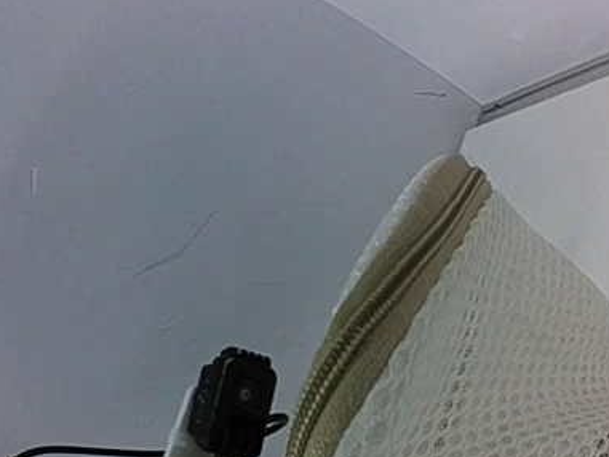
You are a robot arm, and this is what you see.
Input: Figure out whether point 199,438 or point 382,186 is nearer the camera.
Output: That would be point 199,438.
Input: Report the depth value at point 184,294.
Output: 604 mm from the camera.
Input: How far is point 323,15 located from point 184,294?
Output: Looks like 403 mm.
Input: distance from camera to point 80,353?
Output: The camera is 561 mm from point 80,353.
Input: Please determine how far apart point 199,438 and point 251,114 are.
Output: Around 467 mm, point to point.
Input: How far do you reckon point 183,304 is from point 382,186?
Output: Approximately 287 mm.
